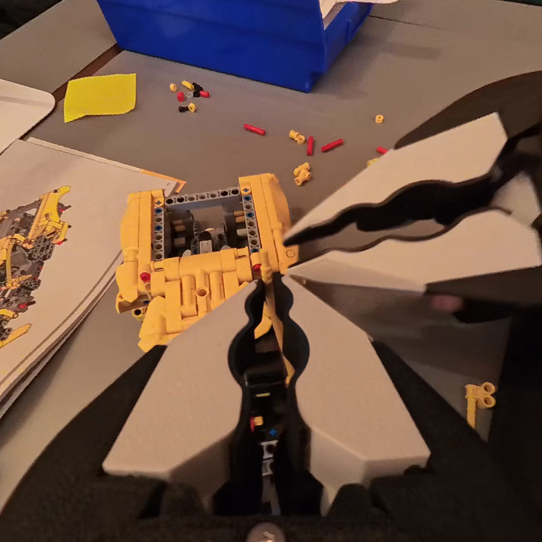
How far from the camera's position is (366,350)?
9.1 cm

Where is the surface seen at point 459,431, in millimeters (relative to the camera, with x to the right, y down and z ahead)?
(40, 34, 67)

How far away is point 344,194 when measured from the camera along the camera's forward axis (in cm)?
15.9

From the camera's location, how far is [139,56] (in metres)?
0.460

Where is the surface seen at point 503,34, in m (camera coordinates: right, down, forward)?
(0.283, -0.281, 0.447)

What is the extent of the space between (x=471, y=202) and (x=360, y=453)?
141 mm

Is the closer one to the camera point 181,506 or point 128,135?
point 181,506

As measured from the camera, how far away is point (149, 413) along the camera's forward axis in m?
0.071

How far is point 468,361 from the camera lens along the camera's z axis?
0.219 metres

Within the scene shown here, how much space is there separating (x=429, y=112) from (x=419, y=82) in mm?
54

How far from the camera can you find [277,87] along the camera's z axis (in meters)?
0.407

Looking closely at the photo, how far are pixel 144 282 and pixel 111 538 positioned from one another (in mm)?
169

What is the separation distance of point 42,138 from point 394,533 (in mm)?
457

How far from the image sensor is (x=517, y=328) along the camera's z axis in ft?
0.727

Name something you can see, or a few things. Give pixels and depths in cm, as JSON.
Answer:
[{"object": "blue bin", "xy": [220, 5], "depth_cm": 36.2}, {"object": "yellow connector", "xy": [481, 396], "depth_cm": 19.8}]

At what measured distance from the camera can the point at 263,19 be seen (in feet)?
1.163
